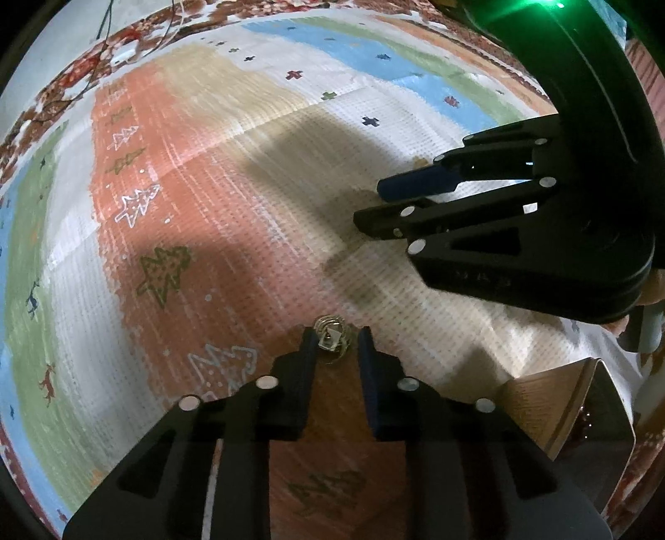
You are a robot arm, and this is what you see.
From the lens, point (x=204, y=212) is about 0.142 metres away.
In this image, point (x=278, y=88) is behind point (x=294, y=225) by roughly 0.060 metres.
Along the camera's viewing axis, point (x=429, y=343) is 0.126 metres out.
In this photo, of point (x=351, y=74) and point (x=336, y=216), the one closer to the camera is point (x=336, y=216).
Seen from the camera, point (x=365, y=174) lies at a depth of 0.166 metres.
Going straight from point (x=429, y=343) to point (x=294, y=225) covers 0.100 metres.
